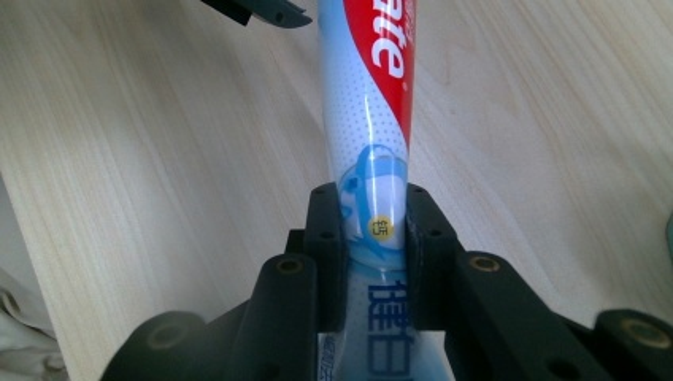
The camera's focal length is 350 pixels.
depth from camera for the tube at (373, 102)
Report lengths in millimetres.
81 mm
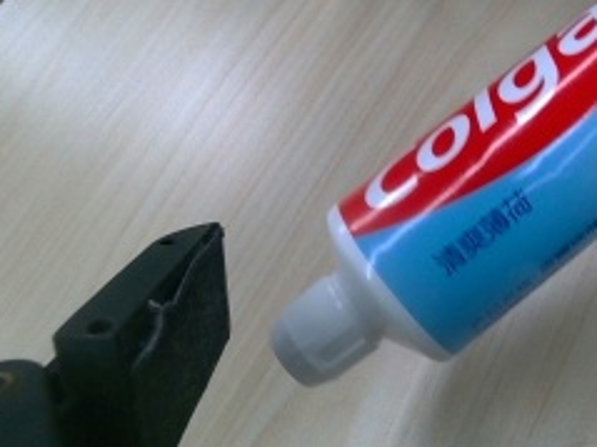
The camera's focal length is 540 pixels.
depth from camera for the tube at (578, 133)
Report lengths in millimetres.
84 mm
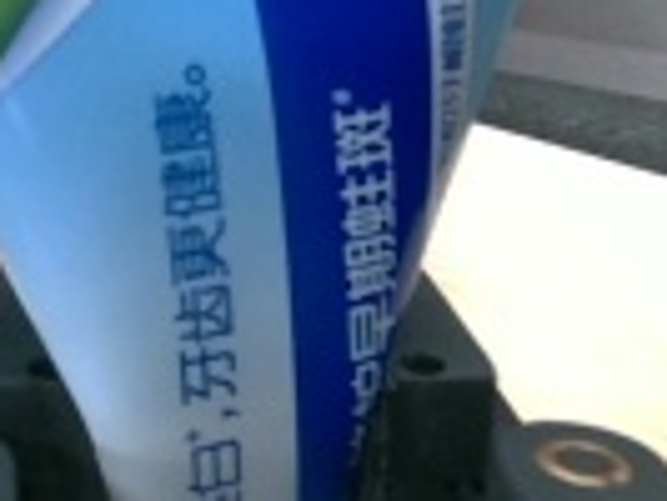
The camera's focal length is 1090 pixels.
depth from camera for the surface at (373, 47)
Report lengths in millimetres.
62 mm
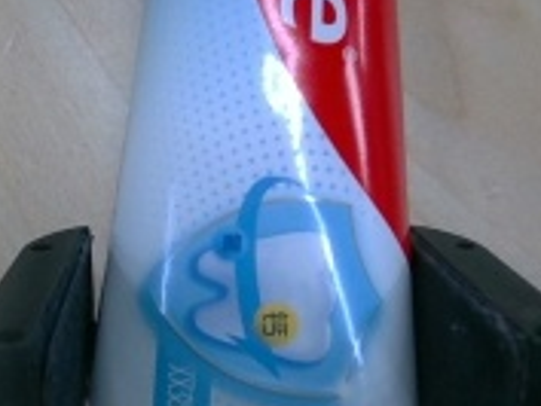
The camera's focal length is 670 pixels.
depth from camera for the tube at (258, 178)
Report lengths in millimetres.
82 mm
